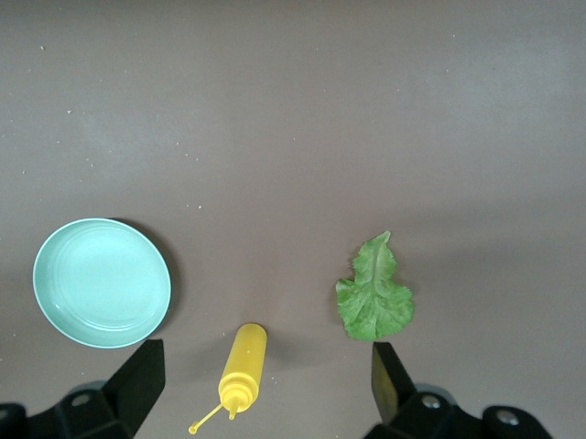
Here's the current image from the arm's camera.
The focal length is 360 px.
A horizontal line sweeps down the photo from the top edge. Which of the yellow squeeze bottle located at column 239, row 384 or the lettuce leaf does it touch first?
the lettuce leaf
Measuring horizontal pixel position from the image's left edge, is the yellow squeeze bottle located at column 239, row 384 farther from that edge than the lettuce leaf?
no
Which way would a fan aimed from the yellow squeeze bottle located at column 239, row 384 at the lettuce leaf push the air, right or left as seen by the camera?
right
